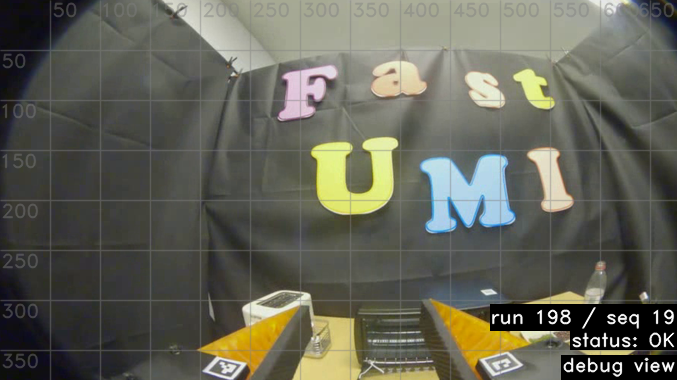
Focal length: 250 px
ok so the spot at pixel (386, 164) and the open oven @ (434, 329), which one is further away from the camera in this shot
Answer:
spot at pixel (386, 164)
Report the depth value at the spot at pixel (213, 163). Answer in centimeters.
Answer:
106.8
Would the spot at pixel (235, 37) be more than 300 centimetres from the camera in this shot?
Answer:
No.
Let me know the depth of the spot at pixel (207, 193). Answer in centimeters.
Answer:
102.3
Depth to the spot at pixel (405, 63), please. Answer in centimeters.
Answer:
109.2
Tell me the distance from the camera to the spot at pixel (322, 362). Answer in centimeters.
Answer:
50.5
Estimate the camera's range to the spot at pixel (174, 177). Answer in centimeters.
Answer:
83.1
